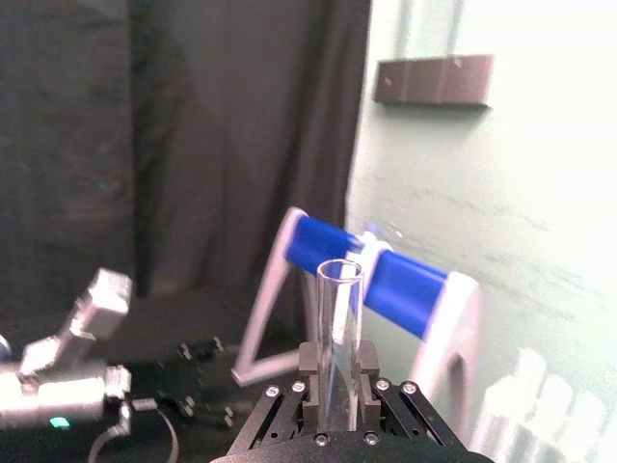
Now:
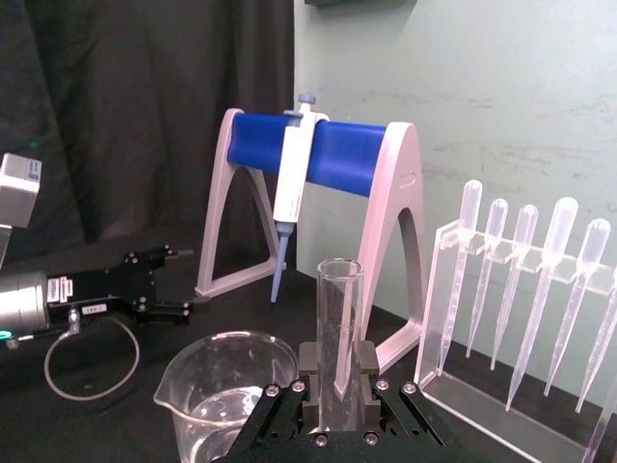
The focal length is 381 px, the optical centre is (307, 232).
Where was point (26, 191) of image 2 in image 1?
[116, 312]
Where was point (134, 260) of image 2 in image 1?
[187, 355]
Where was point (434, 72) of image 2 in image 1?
[492, 185]
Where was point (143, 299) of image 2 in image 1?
[189, 400]
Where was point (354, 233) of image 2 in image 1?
hidden
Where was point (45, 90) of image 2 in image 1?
[130, 160]
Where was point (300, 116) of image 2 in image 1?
[362, 245]
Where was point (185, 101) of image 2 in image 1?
[249, 176]
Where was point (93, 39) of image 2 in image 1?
[178, 119]
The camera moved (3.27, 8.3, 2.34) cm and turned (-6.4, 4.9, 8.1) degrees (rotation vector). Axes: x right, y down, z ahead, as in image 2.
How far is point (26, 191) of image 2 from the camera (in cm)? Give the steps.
In image 1: (116, 312)
Lens distortion: small
Corrected for the turn = (116, 312) rotated by (6.4, -4.9, -8.1) degrees = (89, 300)
Disparity in y = 300 - 191 = 109 px
Pixels from centre = 300 - 232 = 68 px
Depth = (focal length * move down - pixels from centre * move ahead) / disparity = (381 * 8.3 - 68 * 2.34) / 109 = (3162.3 - 159.12) / 109 = 3003.18 / 109 = 27.6 cm
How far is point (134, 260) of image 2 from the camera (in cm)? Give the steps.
In image 1: (187, 355)
Lens distortion: small
Corrected for the turn = (187, 355) rotated by (6.4, -4.9, -8.1) degrees = (170, 330)
Disparity in y = 330 - 260 = 70 px
Pixels from centre = 330 - 232 = 98 px
Depth = (focal length * move down - pixels from centre * move ahead) / disparity = (381 * 8.3 - 98 * 2.34) / 70 = (3162.3 - 229.32) / 70 = 2932.98 / 70 = 41.9 cm
